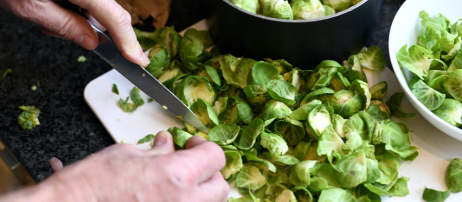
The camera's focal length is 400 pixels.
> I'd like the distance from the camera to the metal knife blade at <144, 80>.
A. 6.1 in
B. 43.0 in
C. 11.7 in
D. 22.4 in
C.
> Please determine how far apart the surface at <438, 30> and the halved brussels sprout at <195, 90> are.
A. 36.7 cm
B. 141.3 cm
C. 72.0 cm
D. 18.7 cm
D.
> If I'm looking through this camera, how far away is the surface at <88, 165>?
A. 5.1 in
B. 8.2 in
B.
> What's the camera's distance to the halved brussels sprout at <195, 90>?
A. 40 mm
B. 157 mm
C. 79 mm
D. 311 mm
D.
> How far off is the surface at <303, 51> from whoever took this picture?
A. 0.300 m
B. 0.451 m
A.
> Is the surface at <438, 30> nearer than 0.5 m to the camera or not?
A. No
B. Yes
B.
